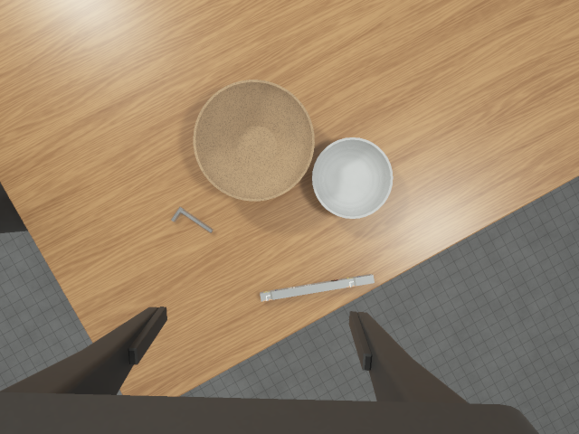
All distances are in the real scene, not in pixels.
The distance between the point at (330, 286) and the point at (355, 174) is 156 millimetres.
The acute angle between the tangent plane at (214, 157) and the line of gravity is 48°.
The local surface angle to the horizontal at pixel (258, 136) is 0°.
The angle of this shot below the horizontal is 88°.
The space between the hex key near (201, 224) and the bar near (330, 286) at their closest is 106 millimetres.
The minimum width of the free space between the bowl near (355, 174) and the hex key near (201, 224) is 147 millimetres.
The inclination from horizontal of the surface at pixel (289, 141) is 37°.
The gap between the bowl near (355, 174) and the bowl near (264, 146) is 13 millimetres.
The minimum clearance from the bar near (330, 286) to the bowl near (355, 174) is 83 millimetres.
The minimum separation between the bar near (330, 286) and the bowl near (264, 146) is 128 millimetres.
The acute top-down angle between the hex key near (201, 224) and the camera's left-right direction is 35°.
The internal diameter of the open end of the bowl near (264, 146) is 145 millimetres.
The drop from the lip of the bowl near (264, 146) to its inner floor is 42 millimetres.
